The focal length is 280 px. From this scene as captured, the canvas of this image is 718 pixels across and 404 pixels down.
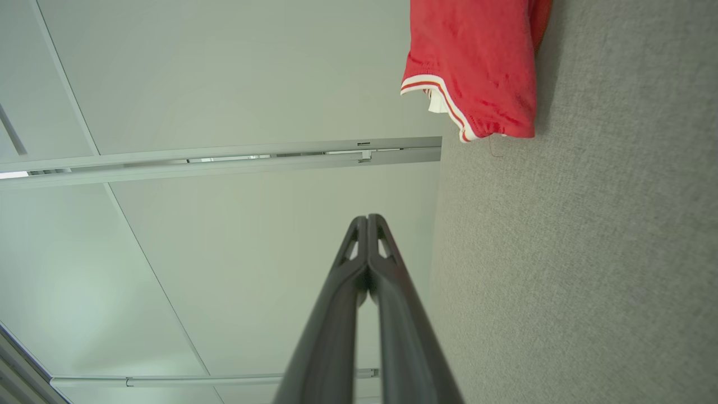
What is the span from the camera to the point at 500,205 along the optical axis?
0.22 m

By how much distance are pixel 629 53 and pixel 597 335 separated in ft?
0.45

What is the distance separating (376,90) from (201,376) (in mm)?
1336

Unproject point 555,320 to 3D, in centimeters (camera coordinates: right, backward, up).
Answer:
(12.2, -16.8, -7.5)

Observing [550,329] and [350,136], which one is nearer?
[550,329]

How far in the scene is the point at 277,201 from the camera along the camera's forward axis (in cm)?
80.6

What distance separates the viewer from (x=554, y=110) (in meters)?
0.15

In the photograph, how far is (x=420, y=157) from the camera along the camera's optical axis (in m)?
0.77

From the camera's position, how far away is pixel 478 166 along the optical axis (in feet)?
0.83

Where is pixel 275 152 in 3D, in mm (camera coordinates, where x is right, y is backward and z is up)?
(-229, -749, 131)

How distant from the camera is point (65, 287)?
0.91 m

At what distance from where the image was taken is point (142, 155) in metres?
0.73

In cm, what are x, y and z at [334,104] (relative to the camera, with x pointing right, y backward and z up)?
(-6.4, -70.3, 24.6)

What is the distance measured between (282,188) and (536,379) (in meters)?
0.71

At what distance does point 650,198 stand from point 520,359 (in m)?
0.15

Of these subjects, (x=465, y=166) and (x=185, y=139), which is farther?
(x=185, y=139)

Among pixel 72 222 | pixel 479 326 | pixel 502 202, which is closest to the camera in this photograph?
pixel 502 202

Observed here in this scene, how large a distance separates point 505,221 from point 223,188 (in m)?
0.76

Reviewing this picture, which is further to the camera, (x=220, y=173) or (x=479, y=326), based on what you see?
(x=220, y=173)

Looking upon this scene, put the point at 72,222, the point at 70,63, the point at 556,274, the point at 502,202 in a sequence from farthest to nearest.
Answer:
the point at 72,222, the point at 70,63, the point at 502,202, the point at 556,274

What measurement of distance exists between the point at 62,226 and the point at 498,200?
1198mm

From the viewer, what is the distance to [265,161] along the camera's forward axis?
0.75m

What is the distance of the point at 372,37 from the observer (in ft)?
2.11
